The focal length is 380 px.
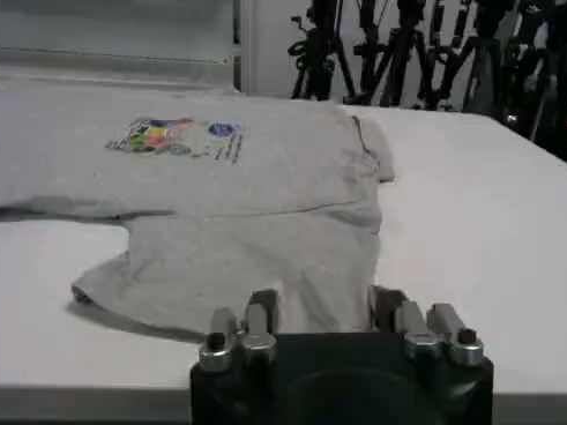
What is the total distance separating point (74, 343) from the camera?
190mm

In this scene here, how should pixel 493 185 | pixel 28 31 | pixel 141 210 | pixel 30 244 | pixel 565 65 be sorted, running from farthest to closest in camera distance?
1. pixel 28 31
2. pixel 565 65
3. pixel 493 185
4. pixel 141 210
5. pixel 30 244

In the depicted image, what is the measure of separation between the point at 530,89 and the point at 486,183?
43.76 inches

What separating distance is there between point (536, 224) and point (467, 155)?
0.148 meters

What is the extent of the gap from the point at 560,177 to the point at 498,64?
3.208 feet

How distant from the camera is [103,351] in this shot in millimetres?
186

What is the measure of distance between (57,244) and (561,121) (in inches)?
55.90

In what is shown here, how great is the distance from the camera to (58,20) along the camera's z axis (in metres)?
1.302

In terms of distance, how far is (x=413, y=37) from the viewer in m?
1.173

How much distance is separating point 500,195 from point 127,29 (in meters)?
1.341

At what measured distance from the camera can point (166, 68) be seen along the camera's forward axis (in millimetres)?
1016

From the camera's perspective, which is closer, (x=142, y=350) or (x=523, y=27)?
(x=142, y=350)

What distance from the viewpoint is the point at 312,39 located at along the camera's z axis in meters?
1.033

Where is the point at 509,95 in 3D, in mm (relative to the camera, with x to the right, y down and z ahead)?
(732, -379, 1172)

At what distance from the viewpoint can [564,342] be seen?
0.638 ft

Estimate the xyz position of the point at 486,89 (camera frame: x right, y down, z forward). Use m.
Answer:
(0.658, -0.399, 1.183)

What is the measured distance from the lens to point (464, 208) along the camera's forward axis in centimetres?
32.0

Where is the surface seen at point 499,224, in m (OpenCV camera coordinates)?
(0.178, 0.010, 0.298)

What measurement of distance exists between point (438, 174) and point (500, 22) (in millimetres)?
1076

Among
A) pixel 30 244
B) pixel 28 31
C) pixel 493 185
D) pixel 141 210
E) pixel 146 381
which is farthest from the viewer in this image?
pixel 28 31

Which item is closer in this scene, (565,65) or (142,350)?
(142,350)

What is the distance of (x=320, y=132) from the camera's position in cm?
45.0

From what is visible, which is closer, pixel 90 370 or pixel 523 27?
pixel 90 370
